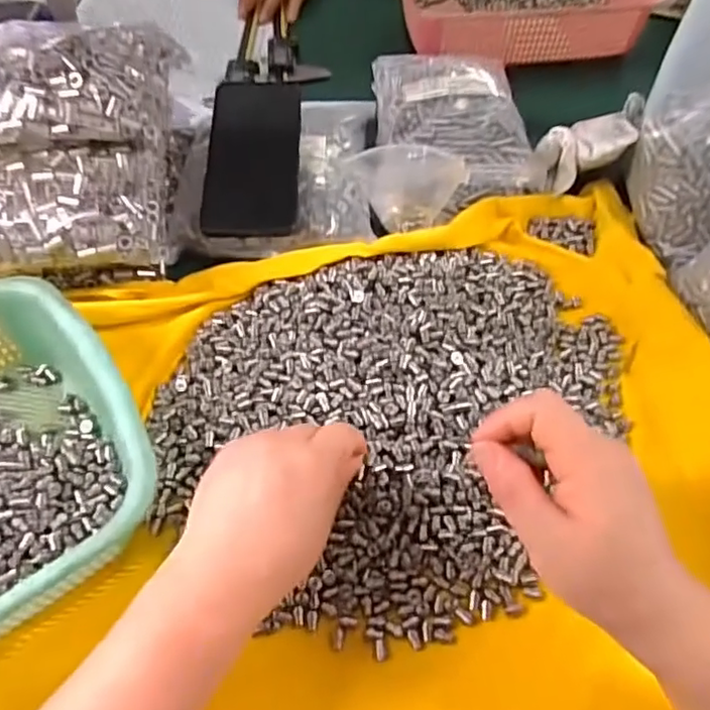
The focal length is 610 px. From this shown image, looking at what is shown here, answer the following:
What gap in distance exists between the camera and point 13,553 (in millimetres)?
363

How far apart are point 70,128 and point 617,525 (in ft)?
1.38

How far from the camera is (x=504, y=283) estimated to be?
485mm

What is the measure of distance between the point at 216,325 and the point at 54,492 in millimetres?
160

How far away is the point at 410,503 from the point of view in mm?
378

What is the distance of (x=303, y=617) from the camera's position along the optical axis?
358mm

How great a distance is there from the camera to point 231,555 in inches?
11.29

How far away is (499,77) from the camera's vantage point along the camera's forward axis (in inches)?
23.48

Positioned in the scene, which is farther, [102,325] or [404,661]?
[102,325]

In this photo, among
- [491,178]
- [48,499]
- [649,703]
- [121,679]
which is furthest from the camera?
[491,178]

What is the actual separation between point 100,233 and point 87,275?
7.9 centimetres

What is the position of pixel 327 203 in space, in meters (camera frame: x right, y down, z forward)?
(-0.023, -0.128, 0.503)

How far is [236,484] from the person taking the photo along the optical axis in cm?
30.7

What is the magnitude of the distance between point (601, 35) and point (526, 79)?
0.342ft

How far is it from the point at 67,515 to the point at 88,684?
13.2 cm

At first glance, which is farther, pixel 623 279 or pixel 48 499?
pixel 623 279

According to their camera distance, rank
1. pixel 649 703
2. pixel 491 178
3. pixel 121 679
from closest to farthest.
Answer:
pixel 121 679
pixel 649 703
pixel 491 178

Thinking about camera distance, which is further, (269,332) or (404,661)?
(269,332)

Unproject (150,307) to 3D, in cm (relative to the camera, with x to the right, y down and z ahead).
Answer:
(-15.7, -3.8, 46.6)

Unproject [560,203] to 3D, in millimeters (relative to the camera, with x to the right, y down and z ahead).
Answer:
(184, -137, 539)

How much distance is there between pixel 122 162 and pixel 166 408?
18.5 cm

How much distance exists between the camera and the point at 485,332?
1.489 feet

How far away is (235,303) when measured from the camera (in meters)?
0.48
